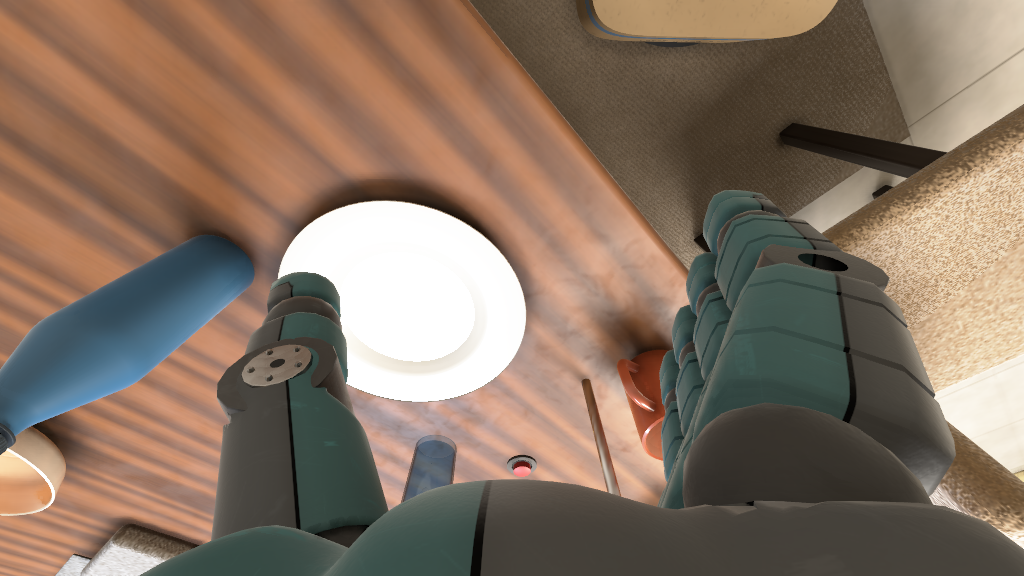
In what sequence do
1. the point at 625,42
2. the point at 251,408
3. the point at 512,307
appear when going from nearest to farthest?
the point at 251,408, the point at 512,307, the point at 625,42

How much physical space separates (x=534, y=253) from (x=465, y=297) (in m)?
0.09

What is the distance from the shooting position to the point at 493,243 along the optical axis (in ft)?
1.20

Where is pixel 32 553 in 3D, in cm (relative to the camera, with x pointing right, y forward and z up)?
(-91.0, 68.6, -50.4)

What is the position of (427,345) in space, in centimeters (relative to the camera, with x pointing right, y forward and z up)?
(-10.0, 42.6, -6.8)

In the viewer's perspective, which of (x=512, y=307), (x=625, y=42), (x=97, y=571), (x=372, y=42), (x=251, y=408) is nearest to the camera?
(x=251, y=408)

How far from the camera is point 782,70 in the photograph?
0.94m

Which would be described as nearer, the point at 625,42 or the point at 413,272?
the point at 413,272

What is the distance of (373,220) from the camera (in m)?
0.33

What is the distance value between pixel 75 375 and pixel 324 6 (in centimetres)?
29.7

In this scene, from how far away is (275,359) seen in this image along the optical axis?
0.11m

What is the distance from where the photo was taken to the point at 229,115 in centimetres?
30.1

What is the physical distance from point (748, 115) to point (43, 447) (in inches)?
60.12

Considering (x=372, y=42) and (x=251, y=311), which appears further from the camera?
(x=251, y=311)

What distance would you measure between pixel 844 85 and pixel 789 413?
1361mm

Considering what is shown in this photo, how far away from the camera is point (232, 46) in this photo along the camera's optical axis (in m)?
0.28

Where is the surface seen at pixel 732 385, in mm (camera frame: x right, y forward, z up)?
(34, 55, -15)

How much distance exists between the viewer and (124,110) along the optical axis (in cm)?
29.8

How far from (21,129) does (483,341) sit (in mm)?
441

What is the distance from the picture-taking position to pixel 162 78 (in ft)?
0.94

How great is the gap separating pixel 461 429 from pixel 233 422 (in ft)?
1.48

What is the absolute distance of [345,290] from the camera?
385 mm
